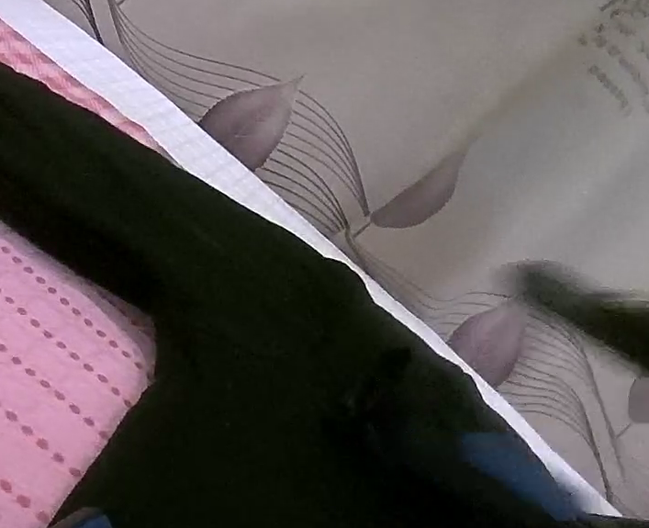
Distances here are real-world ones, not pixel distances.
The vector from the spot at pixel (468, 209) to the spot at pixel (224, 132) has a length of 19.0 cm.
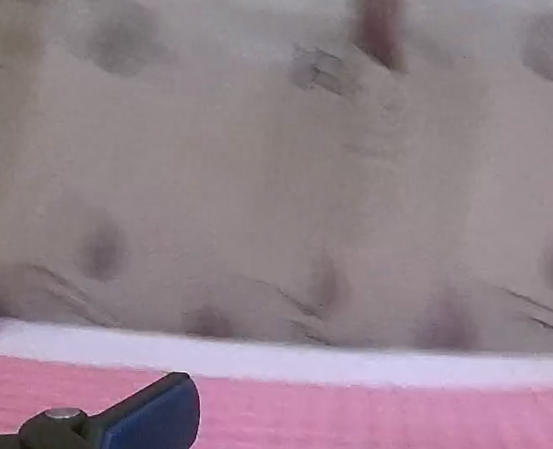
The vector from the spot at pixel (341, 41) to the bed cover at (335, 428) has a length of 36.9 cm.
